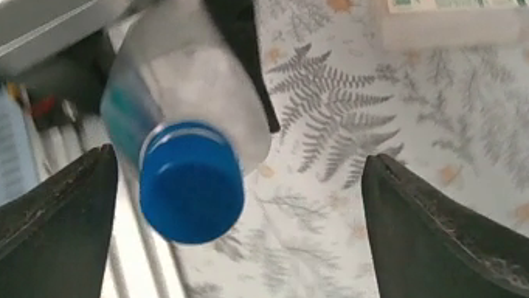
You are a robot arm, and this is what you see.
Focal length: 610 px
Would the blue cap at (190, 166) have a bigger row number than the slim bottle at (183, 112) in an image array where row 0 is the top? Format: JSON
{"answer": "yes"}
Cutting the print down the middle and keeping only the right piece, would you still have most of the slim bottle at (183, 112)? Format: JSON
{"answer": "no"}
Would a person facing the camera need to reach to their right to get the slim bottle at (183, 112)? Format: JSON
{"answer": "yes"}
